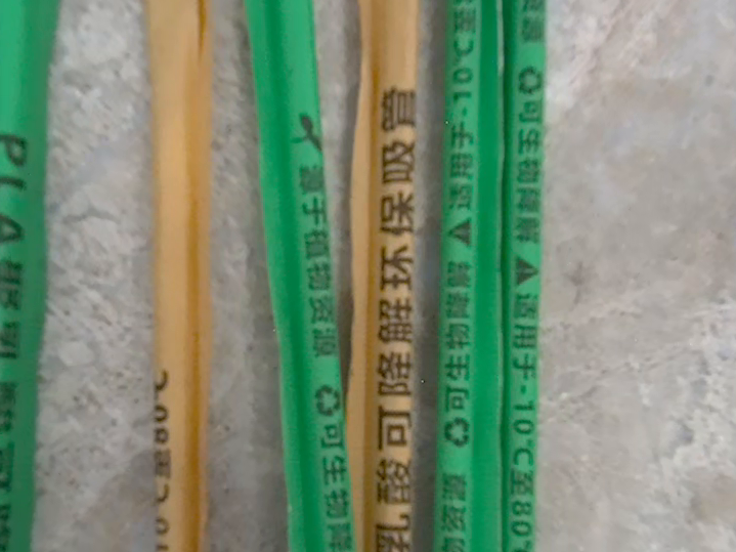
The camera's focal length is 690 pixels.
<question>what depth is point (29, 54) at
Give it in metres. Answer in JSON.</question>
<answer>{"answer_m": 0.095}</answer>
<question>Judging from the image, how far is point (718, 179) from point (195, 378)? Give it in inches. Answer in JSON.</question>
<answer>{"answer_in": 3.9}</answer>
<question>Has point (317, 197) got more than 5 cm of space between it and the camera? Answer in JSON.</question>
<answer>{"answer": true}</answer>
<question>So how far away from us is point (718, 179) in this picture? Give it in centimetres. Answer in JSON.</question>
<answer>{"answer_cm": 13.1}</answer>
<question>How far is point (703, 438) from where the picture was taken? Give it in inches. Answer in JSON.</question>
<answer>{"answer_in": 4.9}</answer>
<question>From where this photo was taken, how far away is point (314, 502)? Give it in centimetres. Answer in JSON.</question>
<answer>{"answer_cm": 9.5}</answer>
